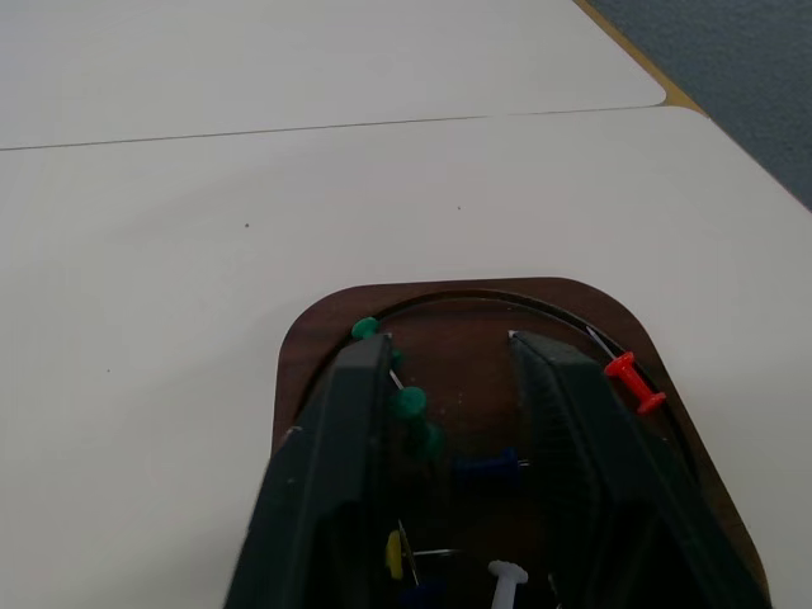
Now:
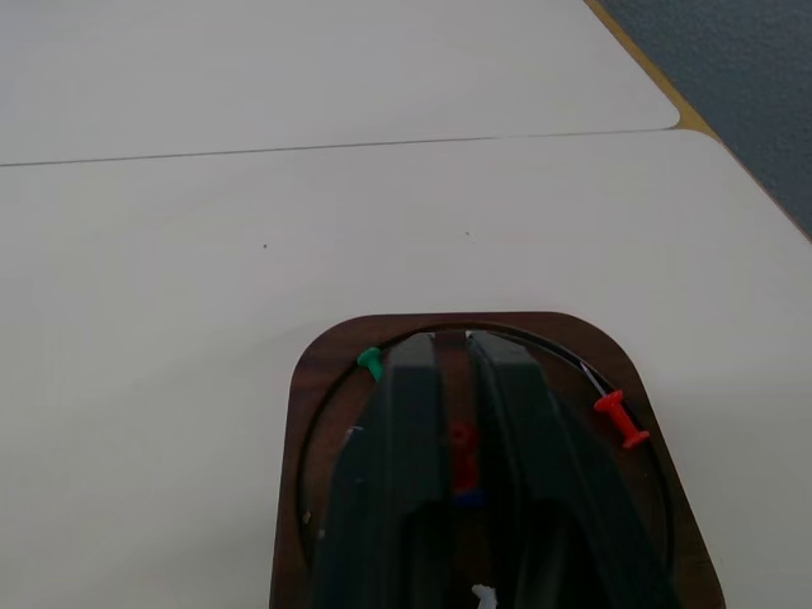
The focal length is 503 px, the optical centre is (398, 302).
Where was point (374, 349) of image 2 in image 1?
[370, 319]
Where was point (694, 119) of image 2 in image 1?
[681, 97]
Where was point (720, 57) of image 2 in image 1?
[696, 49]
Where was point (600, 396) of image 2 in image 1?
[610, 360]
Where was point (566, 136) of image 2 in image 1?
[554, 113]
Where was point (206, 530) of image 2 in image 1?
[189, 521]
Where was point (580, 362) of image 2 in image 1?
[586, 326]
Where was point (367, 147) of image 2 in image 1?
[351, 127]
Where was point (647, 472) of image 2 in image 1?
[667, 436]
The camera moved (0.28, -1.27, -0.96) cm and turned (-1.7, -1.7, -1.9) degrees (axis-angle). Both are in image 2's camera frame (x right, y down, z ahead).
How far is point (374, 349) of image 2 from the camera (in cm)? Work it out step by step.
Same point in image 1: (370, 319)
Lens distortion: small
Corrected for the turn = (370, 319) rotated by (1.7, 1.7, 1.9) degrees = (385, 303)
Shift in y = 303 - 349 = -46 px
Pixels from centre = 303 - 302 = 1 px
Depth = (focal length * move down - pixels from centre * move ahead) / shift = (503 * (-1.27) - 1 * (-0.96)) / (-46) = (-638.81 - (-0.96)) / (-46) = -637.85 / (-46) = 13.9 cm
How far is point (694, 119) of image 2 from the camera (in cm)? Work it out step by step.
Same point in image 1: (681, 97)
Lens distortion: small
Corrected for the turn = (681, 97) rotated by (1.7, 1.7, 1.9) degrees = (712, 86)
Shift in y = 86 - 119 = -33 px
Pixels from centre = 86 - 302 = -216 px
Depth = (focal length * move down - pixels from centre * move ahead) / shift = (503 * (-1.27) - (-216) * (-0.96)) / (-33) = (-638.81 - 207.36) / (-33) = -846.17 / (-33) = 25.6 cm
